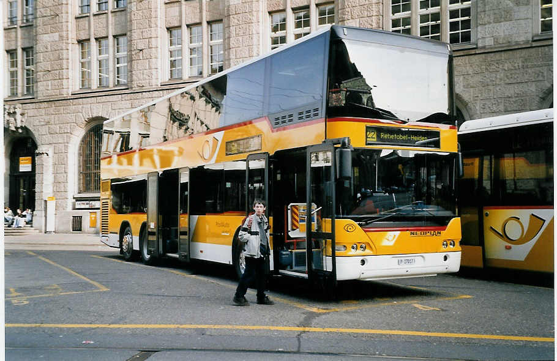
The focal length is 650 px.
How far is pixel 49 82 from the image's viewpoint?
34.0 meters

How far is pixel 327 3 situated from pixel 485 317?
67.4ft

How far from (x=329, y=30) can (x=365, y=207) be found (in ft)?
9.12

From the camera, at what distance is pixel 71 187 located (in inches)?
1307

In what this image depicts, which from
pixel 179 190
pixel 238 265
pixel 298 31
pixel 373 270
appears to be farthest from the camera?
pixel 298 31

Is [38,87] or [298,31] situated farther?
[38,87]

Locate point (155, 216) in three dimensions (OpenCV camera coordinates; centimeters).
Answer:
(-315, 91, 1650)

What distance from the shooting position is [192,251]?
1456 centimetres

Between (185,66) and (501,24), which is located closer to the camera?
(501,24)

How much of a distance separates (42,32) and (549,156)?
29.6m

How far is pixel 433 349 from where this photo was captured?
671 cm

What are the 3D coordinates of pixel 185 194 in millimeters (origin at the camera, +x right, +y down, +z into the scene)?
(-2128, 316, 14828)

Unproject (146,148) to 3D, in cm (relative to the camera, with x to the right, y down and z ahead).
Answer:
(-350, -84, 1712)

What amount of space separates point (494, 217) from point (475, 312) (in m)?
3.86

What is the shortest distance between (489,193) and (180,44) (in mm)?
21347

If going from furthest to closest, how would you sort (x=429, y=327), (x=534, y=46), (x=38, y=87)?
(x=38, y=87), (x=534, y=46), (x=429, y=327)

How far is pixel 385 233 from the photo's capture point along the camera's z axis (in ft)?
32.0

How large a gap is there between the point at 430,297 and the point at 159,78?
74.7 feet

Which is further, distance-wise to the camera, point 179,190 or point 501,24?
point 501,24

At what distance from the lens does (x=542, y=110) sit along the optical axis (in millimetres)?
11875

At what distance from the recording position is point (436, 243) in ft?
33.4

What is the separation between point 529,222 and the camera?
11758 millimetres

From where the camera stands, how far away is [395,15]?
2484cm
